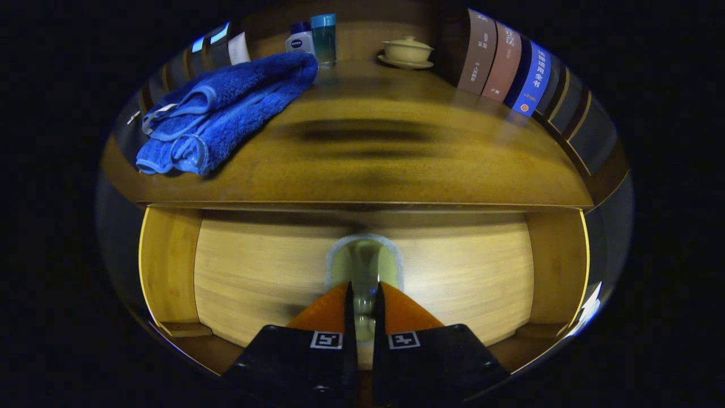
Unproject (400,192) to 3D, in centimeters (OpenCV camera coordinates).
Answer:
(1.7, -1.1, 9.1)

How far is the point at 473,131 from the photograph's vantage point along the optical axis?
11.8 centimetres

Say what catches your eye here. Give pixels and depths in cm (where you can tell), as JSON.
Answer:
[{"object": "folded blue towel", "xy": [226, 110]}, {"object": "lidded cup", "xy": [406, 51]}, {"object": "countertop", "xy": [396, 164], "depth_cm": 9.9}]

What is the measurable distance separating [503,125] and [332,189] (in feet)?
0.595

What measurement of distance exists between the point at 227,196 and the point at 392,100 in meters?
0.155

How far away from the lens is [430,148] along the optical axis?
0.347ft

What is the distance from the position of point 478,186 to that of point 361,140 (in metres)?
0.078

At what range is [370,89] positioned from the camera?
0.146 meters

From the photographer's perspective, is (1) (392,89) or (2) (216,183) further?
(1) (392,89)

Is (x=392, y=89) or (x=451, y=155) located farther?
(x=392, y=89)

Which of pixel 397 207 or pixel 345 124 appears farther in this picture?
pixel 345 124

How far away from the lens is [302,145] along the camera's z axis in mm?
107

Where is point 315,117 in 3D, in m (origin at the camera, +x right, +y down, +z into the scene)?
(-0.040, -0.083, 0.122)

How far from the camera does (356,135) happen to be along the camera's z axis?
0.364 ft

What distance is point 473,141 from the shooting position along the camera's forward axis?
111 mm

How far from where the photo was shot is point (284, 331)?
0.199ft

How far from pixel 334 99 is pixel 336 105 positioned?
0.046 ft

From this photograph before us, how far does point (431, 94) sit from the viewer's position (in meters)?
0.145
